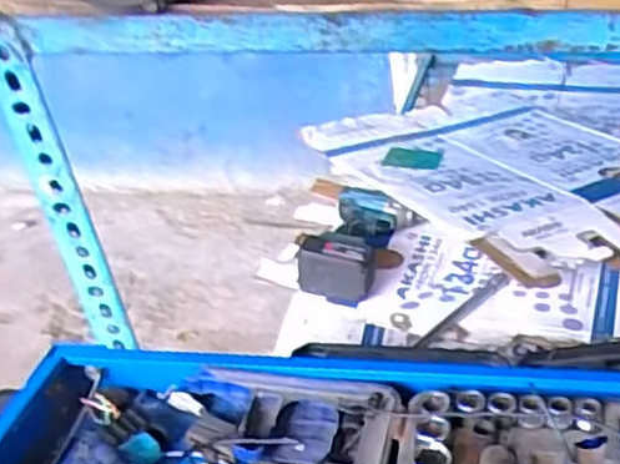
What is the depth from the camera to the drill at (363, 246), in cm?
134.0
